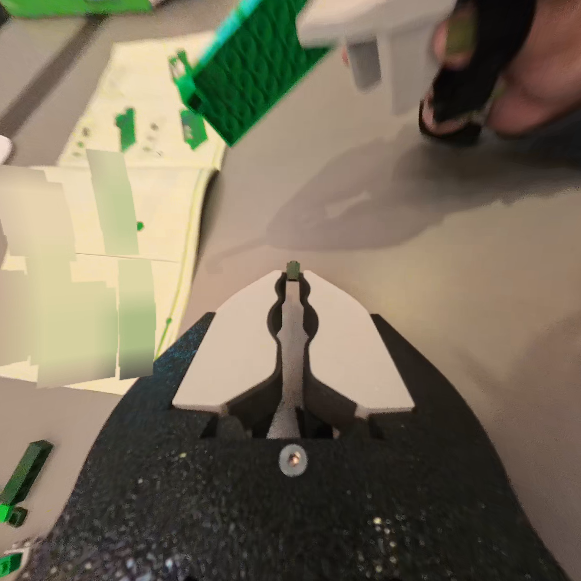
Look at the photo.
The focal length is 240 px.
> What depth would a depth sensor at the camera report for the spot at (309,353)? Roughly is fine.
8 cm
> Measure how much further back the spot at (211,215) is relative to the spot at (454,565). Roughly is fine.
17 cm
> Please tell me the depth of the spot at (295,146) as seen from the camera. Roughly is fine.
22 cm
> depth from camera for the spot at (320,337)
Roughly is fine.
8 cm
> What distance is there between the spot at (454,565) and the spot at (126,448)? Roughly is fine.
6 cm
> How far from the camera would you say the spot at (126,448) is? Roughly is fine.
5 cm
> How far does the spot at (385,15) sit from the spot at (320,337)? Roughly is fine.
12 cm
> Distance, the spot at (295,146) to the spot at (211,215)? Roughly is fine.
10 cm
